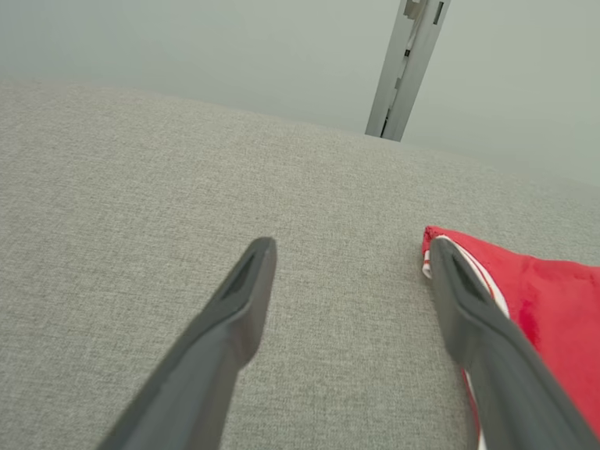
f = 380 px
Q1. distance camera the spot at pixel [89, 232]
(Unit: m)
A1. Roughly 0.235 m.

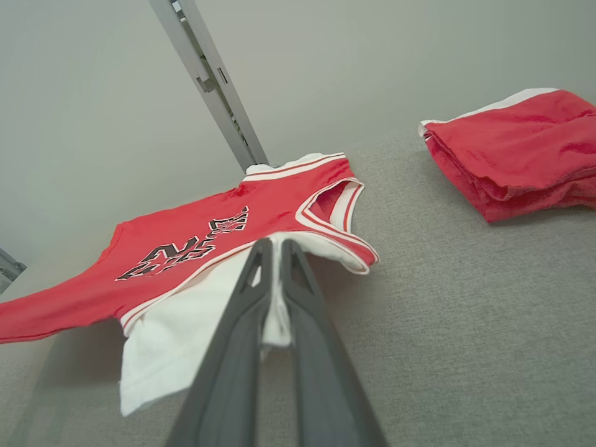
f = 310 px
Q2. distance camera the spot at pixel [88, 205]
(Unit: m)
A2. Roughly 0.872 m.

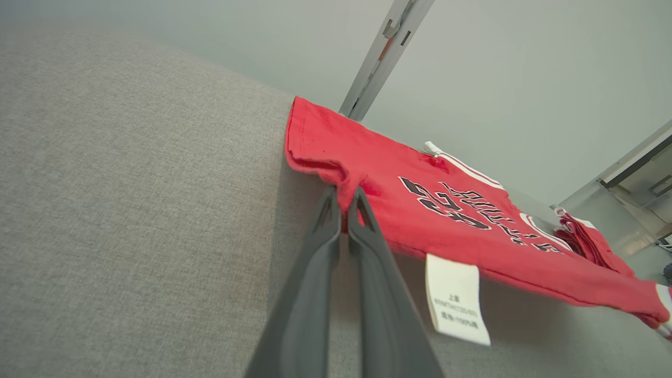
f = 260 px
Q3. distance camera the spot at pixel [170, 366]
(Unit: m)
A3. Roughly 0.137 m.

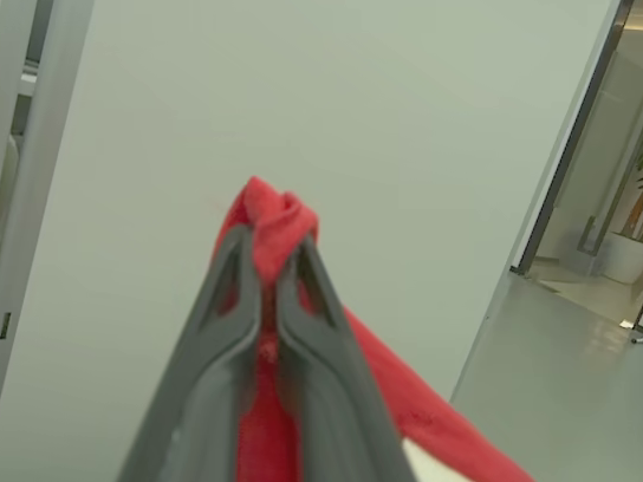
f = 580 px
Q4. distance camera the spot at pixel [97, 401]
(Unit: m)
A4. Roughly 0.726 m.

